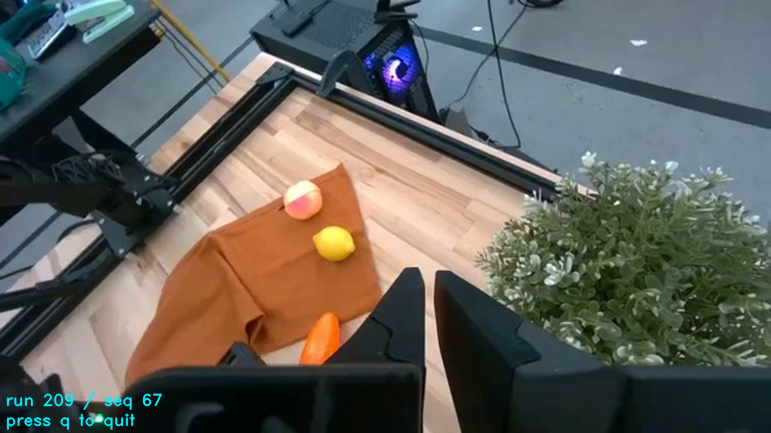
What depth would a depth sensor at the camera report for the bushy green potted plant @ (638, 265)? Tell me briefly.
That's 205 mm.
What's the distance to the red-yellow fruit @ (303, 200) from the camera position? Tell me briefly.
Close to 533 mm.
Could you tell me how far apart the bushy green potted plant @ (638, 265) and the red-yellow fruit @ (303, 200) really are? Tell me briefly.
Looks like 411 mm.
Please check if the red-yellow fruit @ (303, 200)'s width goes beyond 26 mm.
Yes.
